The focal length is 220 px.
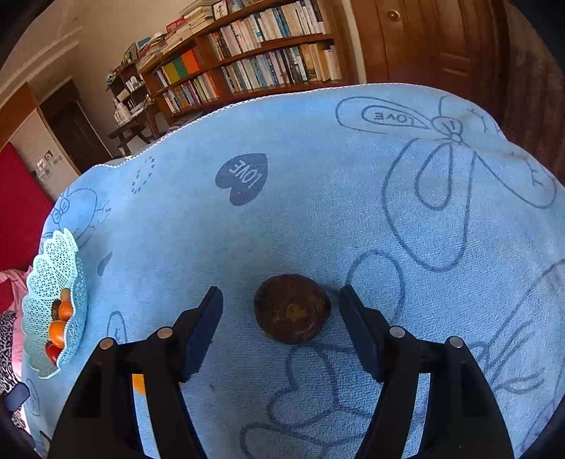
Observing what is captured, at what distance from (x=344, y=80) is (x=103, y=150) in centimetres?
561.2

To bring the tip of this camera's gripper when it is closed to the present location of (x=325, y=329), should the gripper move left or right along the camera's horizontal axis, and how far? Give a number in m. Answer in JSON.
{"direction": "right", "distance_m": 0.026}

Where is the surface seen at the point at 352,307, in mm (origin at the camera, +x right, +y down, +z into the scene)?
(34, 35, 93)

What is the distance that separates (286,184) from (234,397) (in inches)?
7.00

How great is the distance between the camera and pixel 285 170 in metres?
0.21

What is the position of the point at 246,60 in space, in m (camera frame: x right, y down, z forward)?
(-0.198, -1.007, 0.967)

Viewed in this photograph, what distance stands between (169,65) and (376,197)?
1.91m

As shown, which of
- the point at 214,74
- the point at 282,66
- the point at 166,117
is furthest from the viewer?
the point at 166,117

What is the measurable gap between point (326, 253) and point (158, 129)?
222.0 cm

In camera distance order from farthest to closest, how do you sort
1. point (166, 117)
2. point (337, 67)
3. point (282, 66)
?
point (166, 117) > point (282, 66) > point (337, 67)

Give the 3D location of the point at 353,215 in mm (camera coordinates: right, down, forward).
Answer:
(55, -13, 157)

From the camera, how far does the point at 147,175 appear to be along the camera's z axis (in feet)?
0.99

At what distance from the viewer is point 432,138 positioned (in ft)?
0.58

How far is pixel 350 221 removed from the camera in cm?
15.5

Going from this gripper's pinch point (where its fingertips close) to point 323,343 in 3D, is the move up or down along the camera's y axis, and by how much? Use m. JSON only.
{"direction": "down", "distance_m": 0.028}

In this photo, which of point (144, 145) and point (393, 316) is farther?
point (144, 145)

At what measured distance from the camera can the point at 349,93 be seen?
257 mm

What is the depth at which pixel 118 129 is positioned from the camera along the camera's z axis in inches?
67.49

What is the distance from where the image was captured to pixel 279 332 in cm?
10.9

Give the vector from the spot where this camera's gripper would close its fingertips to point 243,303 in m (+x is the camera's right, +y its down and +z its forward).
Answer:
(-0.026, 0.012, 0.012)

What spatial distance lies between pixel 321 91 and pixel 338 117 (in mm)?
68

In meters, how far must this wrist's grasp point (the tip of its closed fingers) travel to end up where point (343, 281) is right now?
0.04

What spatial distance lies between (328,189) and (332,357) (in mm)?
130

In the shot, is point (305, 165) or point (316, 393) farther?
point (305, 165)

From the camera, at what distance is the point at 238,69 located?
1034 mm

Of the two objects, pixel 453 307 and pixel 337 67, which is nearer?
pixel 453 307

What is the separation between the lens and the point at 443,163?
0.15m
